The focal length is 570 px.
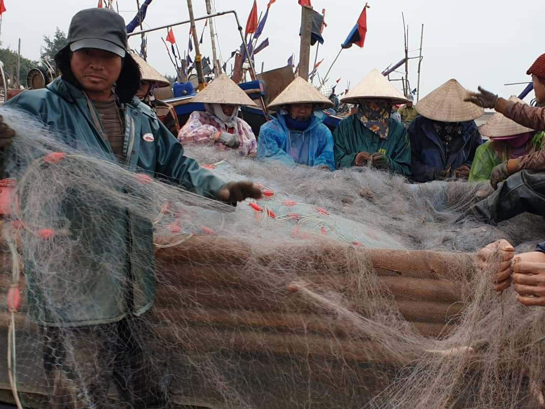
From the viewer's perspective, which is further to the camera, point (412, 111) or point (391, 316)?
point (412, 111)

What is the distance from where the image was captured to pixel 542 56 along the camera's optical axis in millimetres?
3454

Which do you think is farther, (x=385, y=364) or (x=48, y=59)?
(x=48, y=59)

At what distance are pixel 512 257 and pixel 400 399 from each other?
2.48ft

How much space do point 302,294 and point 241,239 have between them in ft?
1.24

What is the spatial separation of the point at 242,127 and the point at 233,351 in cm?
367

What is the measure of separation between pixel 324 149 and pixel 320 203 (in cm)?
192

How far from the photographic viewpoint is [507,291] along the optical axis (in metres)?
1.87

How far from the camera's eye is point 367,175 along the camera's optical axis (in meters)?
4.14

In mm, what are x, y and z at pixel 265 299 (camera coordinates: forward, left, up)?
(2662, 28, -447)

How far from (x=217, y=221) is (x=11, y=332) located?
3.18ft

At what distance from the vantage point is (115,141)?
2.72 metres

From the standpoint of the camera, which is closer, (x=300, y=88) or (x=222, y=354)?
(x=222, y=354)

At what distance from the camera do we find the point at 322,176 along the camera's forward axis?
409 centimetres

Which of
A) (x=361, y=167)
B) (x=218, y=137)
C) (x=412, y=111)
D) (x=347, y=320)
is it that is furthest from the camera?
(x=412, y=111)

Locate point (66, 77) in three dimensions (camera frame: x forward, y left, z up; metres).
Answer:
(2.64, 0.88, 0.55)

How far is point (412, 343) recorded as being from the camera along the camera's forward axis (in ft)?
7.07

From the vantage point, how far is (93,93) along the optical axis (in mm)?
2670

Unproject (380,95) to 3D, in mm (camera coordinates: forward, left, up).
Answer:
(5518, -1057, 1051)

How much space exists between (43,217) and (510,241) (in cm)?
243

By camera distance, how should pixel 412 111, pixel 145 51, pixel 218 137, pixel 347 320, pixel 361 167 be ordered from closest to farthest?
pixel 347 320 < pixel 361 167 < pixel 218 137 < pixel 412 111 < pixel 145 51

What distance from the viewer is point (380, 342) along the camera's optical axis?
91.7 inches

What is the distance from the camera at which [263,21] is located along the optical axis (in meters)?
13.5
